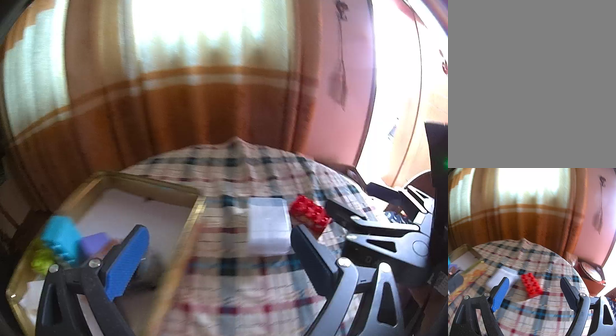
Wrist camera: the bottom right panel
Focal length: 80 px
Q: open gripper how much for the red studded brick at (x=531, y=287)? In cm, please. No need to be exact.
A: Roughly 4 cm.
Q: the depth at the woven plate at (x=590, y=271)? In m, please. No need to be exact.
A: Roughly 0.54 m.
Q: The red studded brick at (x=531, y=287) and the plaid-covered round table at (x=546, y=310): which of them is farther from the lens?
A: The red studded brick.
